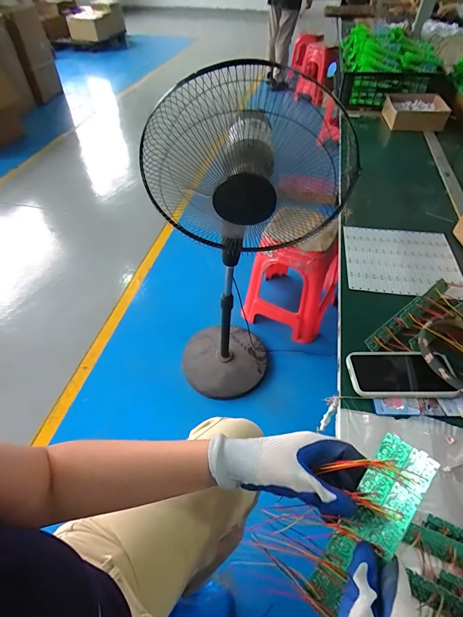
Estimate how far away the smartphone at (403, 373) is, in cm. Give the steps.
Edge pixels: (353, 389), (458, 390)
Actual size across the view ≈ 17.3 cm
Size in pixels = √((458 − 353)² + (390 − 389)²) = 105 px
Focal length ≈ 330 px
Distance = focal length × actual size ÷ size in pixels = 330 × 17.3 ÷ 105 = 54.4 cm
